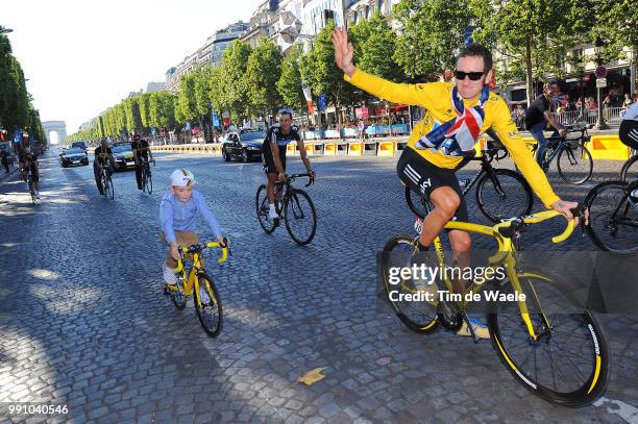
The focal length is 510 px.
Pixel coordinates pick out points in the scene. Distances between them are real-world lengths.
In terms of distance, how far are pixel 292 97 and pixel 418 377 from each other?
2198 inches

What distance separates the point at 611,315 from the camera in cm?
369

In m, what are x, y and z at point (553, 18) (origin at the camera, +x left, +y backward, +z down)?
(-11.29, -24.58, -9.35)

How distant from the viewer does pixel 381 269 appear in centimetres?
409

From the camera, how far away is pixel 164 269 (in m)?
4.73

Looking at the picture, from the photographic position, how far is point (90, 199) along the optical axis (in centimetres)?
1464

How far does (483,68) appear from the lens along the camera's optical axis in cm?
296

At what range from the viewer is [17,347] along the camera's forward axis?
425 centimetres

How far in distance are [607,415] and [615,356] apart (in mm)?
670

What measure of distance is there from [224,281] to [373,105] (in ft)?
171

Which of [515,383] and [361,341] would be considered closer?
[515,383]

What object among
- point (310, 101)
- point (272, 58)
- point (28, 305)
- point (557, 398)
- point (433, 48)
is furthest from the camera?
point (272, 58)

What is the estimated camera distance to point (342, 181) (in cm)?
1358

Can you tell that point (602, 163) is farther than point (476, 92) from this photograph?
Yes

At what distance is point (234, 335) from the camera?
4.04 meters

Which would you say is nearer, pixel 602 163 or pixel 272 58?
pixel 602 163

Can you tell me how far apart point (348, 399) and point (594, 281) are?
2.85m

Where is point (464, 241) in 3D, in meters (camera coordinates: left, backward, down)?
(-0.91, -3.19, 0.18)

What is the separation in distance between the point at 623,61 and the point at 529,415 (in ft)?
129

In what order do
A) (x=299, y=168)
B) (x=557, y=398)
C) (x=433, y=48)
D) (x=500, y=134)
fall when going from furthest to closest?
(x=433, y=48) → (x=299, y=168) → (x=500, y=134) → (x=557, y=398)

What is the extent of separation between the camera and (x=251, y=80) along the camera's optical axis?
6381 cm

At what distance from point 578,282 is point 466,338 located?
1.72m

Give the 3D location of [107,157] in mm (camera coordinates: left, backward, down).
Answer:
(6098, -14719, -1566)
